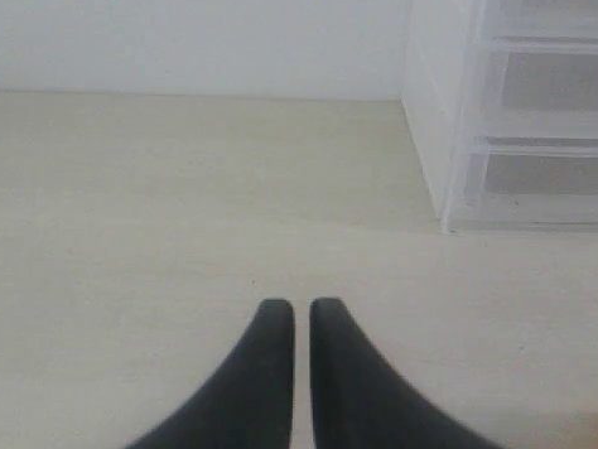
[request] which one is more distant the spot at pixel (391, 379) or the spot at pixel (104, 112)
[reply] the spot at pixel (104, 112)
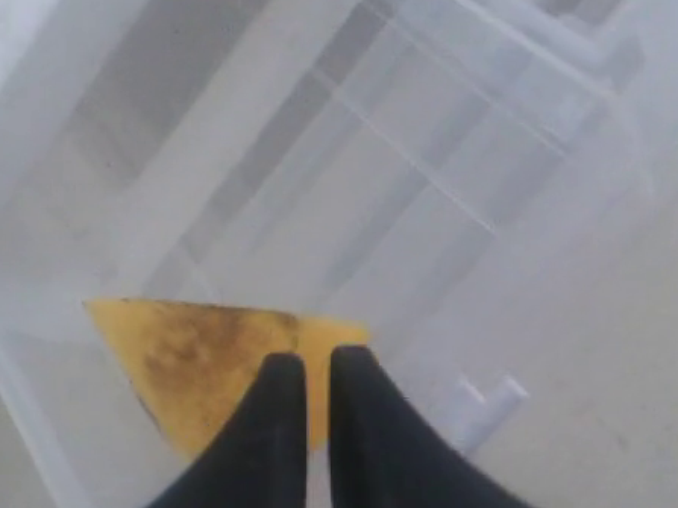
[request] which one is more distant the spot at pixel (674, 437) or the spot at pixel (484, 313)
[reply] the spot at pixel (484, 313)
